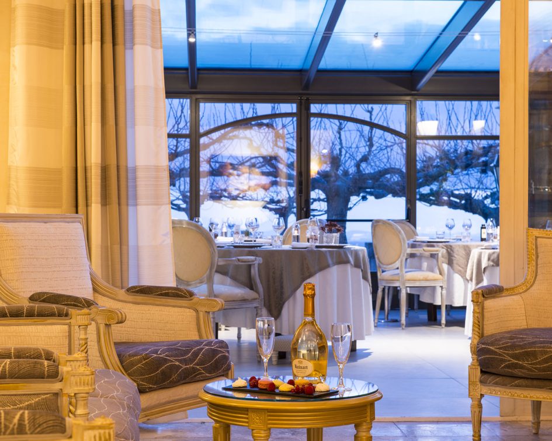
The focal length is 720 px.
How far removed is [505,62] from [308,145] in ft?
16.6

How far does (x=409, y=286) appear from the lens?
6840 mm

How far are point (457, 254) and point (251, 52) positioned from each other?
3234mm

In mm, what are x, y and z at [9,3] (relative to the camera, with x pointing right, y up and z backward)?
(-1367, 1112, -3682)

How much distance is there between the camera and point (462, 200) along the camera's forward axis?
29.0ft

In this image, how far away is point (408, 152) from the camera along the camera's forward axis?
8.77 meters

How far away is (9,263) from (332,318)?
2.60 metres

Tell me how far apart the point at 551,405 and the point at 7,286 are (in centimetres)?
258

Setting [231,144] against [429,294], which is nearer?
[429,294]

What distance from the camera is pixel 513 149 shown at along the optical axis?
3682mm

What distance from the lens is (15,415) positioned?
110 cm

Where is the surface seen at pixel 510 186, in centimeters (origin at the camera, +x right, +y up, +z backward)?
(120, 18, -367)

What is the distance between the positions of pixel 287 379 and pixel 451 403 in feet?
6.01

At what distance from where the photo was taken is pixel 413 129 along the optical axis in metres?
8.74

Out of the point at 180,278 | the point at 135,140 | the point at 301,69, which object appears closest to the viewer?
the point at 135,140

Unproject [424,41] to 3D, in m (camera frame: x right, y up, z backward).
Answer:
(1.64, 1.97, -7.90)

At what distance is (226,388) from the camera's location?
83.8 inches

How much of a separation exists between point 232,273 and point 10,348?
366 centimetres

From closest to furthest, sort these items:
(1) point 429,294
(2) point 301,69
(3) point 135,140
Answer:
(3) point 135,140 → (1) point 429,294 → (2) point 301,69

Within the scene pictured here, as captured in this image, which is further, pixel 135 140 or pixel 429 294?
pixel 429 294

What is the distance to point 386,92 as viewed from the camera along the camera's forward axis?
872 cm

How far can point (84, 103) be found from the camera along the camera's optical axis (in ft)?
11.6

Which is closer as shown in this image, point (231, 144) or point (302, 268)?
point (302, 268)
